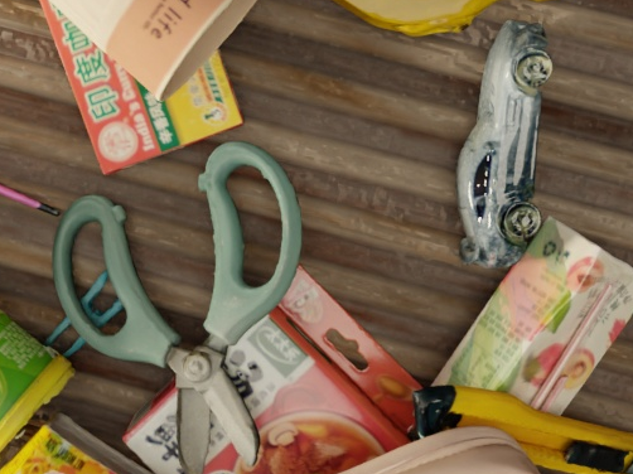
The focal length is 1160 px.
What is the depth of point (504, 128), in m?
0.547
